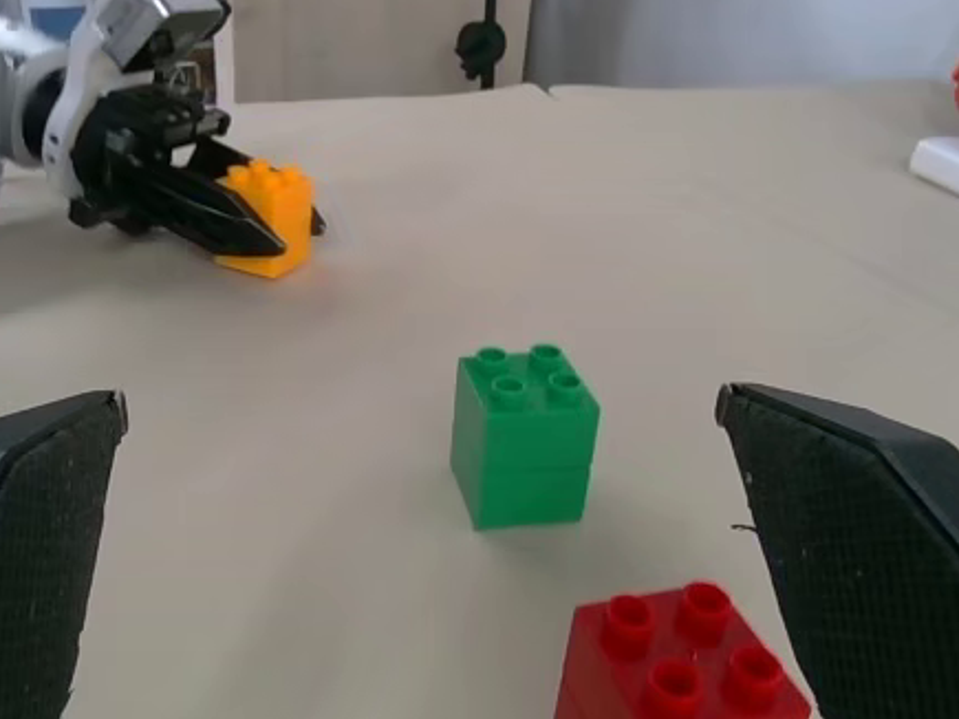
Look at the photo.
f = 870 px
**the green cube located at (523, 409) how wide
In millimetres, please.**
41mm

